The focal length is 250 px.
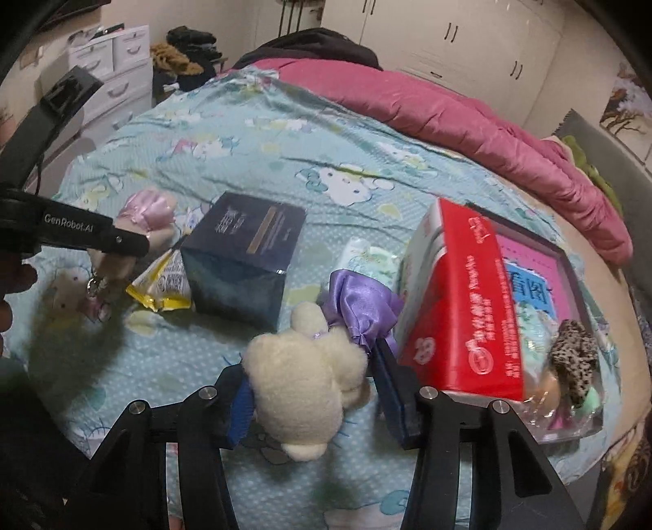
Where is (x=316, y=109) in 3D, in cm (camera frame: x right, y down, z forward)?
(-0.9, -34.8, 43.3)

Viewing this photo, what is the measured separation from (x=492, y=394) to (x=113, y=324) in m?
0.274

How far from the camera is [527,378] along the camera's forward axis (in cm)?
13.7

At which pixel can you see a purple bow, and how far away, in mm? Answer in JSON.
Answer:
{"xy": [361, 308], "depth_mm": 117}

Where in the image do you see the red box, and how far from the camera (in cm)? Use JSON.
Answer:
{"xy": [465, 314], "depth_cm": 12.8}

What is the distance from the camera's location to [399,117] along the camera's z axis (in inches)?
17.69

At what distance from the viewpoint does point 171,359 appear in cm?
16.0

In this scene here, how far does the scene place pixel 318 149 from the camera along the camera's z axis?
13.84 inches

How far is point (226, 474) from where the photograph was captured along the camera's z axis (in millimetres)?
127

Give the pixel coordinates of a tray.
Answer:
[571, 277]

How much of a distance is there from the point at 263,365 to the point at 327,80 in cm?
62.1

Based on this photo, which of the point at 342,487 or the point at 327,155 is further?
the point at 327,155

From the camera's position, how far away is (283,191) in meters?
0.281

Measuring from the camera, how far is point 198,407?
0.217 ft

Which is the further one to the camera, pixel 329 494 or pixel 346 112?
pixel 346 112

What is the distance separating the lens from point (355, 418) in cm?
16.3

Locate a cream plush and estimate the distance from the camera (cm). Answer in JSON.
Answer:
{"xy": [304, 377], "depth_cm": 8.9}

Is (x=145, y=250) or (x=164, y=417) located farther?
(x=145, y=250)

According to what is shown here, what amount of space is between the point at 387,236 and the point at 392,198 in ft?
0.243

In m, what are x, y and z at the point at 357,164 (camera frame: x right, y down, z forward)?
(0.054, -0.171, 0.347)

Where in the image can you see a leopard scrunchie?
(573, 359)

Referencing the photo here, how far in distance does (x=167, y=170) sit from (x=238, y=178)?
110mm
